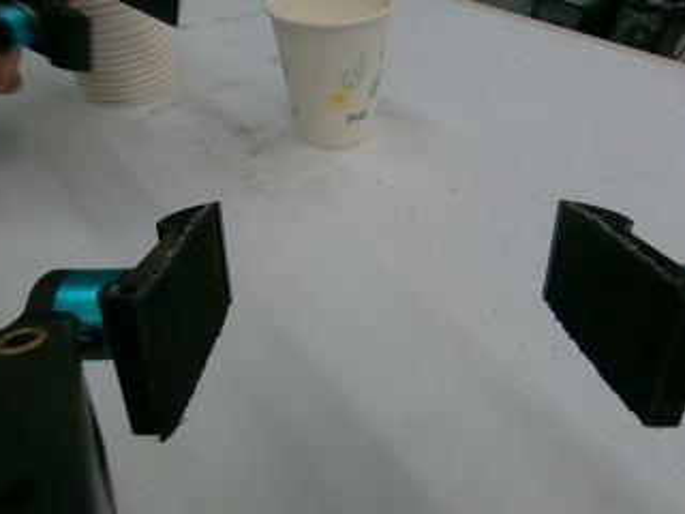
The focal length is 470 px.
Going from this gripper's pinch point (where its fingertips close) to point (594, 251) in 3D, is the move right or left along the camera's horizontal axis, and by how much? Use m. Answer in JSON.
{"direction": "right", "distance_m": 0.039}

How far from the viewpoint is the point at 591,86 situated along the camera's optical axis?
0.36 metres

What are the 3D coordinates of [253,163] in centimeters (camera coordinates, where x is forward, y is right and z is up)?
(29.0, -5.5, 5.8)

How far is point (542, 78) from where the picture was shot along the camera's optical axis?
1.226ft

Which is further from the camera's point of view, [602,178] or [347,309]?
[602,178]

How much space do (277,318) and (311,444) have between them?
5.9cm

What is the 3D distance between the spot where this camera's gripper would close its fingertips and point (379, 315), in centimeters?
9.6

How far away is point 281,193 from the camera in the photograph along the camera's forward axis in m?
0.27

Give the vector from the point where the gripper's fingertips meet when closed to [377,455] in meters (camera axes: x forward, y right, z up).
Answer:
(0.051, 0.002, -0.063)

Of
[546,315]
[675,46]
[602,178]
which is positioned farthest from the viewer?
[675,46]

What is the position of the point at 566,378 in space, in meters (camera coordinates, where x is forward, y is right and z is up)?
(0.183, 0.089, -0.048)

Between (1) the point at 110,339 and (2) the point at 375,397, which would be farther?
(2) the point at 375,397

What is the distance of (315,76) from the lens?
0.864 ft

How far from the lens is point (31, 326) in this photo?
2.77 inches

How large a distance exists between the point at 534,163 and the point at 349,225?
0.13 metres

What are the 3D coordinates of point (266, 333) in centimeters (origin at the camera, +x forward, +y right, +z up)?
(20.0, -3.3, -3.3)

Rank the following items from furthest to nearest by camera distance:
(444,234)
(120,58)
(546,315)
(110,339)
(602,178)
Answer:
(120,58)
(602,178)
(444,234)
(546,315)
(110,339)

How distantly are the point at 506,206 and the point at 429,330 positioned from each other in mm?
100

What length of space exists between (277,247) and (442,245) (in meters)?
0.08

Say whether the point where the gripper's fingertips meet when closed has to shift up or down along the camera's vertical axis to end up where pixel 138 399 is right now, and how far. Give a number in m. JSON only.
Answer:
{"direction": "down", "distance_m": 0.017}

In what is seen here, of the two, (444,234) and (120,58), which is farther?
(120,58)

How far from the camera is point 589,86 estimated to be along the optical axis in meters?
0.36

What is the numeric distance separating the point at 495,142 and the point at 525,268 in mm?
116

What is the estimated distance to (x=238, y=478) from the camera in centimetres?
15.8

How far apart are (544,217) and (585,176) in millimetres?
53

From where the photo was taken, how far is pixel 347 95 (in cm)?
27.4

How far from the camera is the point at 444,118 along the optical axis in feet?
1.08
